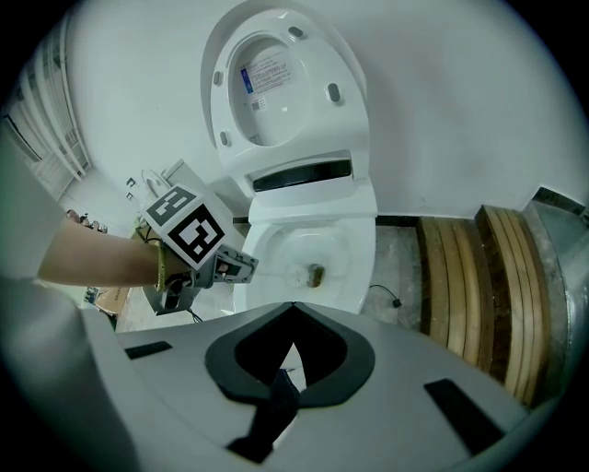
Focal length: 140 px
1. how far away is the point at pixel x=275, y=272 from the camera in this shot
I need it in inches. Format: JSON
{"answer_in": 20}
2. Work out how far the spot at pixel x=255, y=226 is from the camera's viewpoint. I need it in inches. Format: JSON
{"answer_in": 20}
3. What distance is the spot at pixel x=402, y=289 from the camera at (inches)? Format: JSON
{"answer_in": 20}
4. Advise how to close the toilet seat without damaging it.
Lower it slowly, don't drop it.
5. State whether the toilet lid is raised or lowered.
The toilet lid is raised.
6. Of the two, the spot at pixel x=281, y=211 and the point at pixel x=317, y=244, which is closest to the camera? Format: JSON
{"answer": "spot at pixel x=281, y=211"}
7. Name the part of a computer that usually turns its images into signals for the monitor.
The graphics card (GPU).
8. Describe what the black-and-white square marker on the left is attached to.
The marker is on a device worn or held at a person's wrist.
